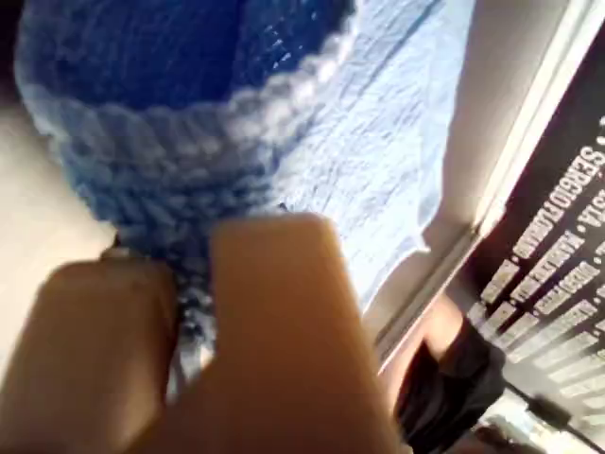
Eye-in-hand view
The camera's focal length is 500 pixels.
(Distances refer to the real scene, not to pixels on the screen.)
**Calculate the distance from the point at (476,233) to the point at (473,382).**
As the crow flies, the point at (476,233) to the point at (473,382) is 478 millimeters.

**Which of the point at (476,233) and the point at (433,425) is at the greater distance from the camera?**
In terms of distance to the camera, between the point at (476,233) and the point at (433,425) the larger belongs to the point at (433,425).

**Are the camera and the point at (473,382) less than 1900 millimeters apart? Answer yes or no.**
yes

**Estimate the distance between the camera and the point at (467,401).**
In camera coordinates, the point at (467,401) has a depth of 996 millimeters.

**What is the Euclidean distance between the point at (433,425) and the point at (467,401)?**
Going straight from the point at (433,425) to the point at (467,401) covers 86 millimeters.

**From the point at (446,410), how far is the point at (490,370)?**
The distance separating the point at (446,410) and the point at (490,370) is roughly 130 millimeters.

